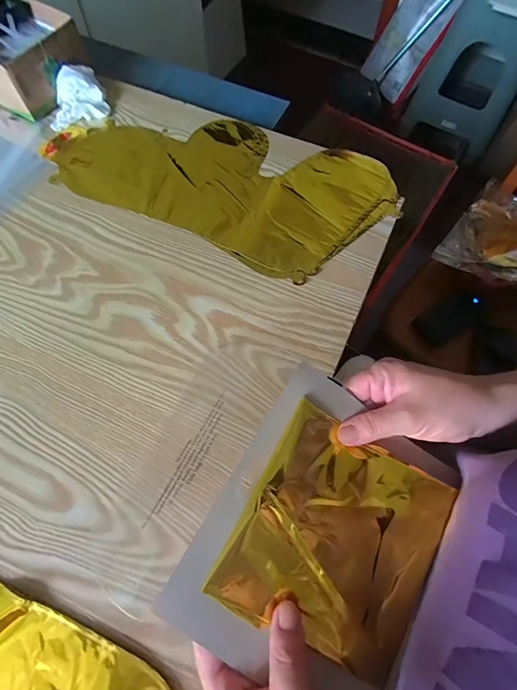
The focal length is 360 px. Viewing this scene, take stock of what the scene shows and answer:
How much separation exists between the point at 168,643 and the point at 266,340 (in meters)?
0.261

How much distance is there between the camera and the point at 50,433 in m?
0.331

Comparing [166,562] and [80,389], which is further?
[80,389]

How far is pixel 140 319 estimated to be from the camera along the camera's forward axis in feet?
1.234

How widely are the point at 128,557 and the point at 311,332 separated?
25.9 centimetres

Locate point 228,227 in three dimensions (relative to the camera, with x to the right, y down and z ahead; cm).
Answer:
(-3.5, -13.9, 42.3)

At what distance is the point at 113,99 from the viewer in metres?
0.515

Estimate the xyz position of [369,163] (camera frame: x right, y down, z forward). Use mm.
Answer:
(145, -237, 466)

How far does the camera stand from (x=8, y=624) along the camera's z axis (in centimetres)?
26.9

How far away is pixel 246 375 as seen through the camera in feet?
1.155

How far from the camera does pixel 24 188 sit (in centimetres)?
45.0

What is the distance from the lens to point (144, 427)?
333 mm

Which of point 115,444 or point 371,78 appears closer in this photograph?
point 115,444

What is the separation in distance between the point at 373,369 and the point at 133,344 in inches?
9.25

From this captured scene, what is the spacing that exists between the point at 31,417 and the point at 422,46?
1.929 metres

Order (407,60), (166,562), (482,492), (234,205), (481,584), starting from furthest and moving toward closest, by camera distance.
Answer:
(407,60)
(234,205)
(166,562)
(482,492)
(481,584)

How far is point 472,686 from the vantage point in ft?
0.524

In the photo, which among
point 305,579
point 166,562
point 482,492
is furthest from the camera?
point 166,562

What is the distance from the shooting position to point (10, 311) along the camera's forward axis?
1.251 feet

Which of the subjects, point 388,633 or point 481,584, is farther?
point 388,633

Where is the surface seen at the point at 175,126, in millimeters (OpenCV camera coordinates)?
(-116, -305, 497)

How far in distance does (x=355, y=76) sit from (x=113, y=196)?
1.773m

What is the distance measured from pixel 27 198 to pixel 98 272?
0.153 metres
